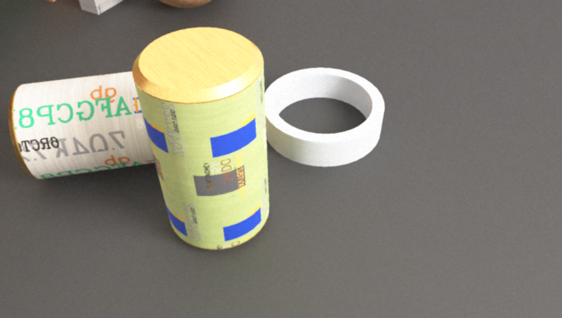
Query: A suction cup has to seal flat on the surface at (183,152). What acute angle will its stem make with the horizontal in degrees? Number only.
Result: 0
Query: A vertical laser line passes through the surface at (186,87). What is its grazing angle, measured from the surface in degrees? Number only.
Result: 87
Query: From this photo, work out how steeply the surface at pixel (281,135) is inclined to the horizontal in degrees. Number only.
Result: 89
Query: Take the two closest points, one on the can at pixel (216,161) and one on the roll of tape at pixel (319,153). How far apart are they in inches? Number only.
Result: 1.5
